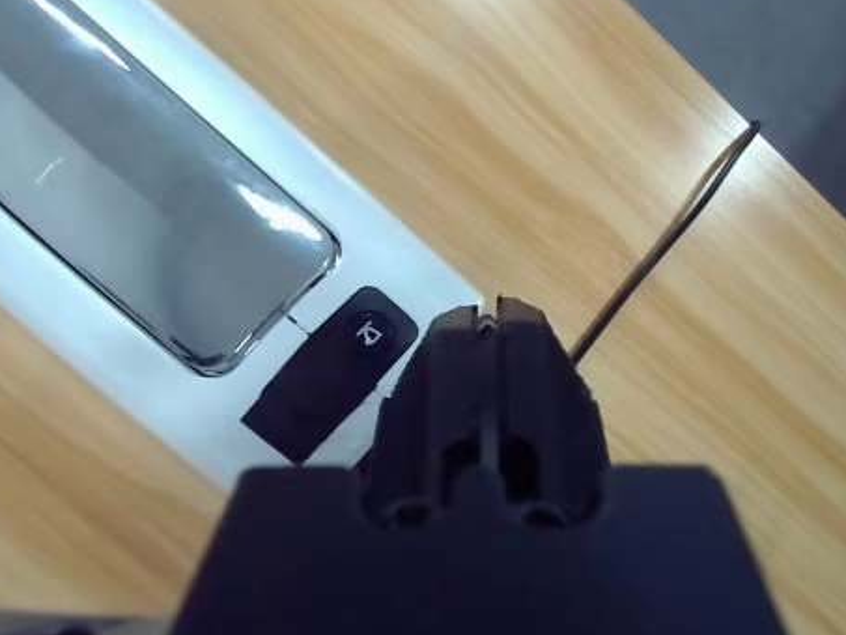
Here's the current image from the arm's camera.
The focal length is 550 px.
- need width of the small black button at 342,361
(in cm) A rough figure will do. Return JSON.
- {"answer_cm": 2}
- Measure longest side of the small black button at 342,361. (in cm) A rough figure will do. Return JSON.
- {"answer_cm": 5}
